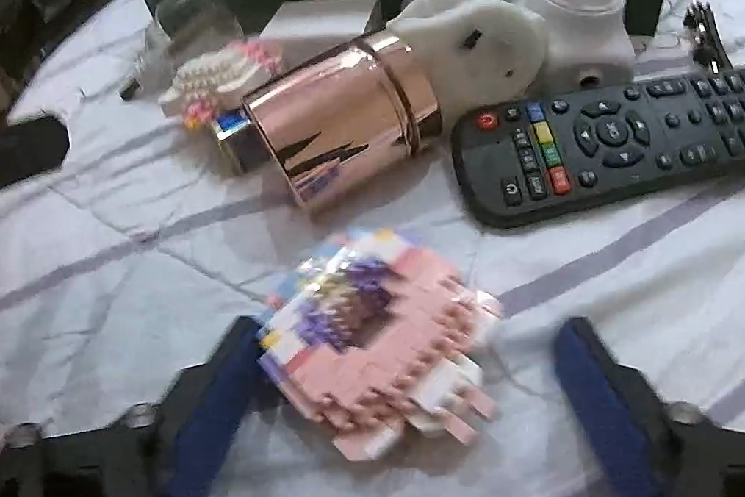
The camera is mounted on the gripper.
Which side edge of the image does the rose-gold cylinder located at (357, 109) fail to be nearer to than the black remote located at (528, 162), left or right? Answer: right
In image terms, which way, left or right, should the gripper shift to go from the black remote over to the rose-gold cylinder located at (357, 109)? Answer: left
